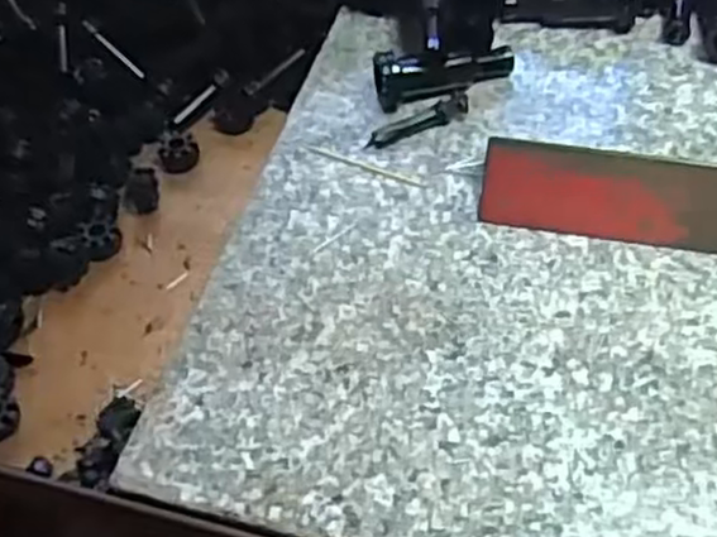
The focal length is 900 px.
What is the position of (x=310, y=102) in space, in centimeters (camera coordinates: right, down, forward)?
(-2.2, -8.0, 44.2)

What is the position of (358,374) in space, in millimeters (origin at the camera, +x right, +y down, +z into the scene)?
(1, 41, 349)

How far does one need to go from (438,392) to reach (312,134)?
0.15 meters

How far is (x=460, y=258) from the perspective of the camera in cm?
37.8

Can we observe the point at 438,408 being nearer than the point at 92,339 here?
Yes

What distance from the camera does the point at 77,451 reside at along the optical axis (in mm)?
366

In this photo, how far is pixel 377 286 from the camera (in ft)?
1.22

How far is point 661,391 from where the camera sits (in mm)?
333

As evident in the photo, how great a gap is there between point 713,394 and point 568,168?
11.1cm

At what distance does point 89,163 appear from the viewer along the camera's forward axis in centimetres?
44.0

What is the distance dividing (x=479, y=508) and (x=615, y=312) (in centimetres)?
9.9

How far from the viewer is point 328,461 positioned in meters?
0.33

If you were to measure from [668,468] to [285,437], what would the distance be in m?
0.14

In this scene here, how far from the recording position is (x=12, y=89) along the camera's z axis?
0.43 m

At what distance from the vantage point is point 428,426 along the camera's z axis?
0.33 meters

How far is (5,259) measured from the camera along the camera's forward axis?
0.41 metres

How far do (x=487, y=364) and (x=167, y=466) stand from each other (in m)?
0.12

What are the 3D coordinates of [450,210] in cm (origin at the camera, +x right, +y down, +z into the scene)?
(4.1, -2.5, 39.4)

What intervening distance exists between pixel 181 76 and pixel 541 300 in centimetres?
22.9

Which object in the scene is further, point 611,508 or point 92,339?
point 92,339
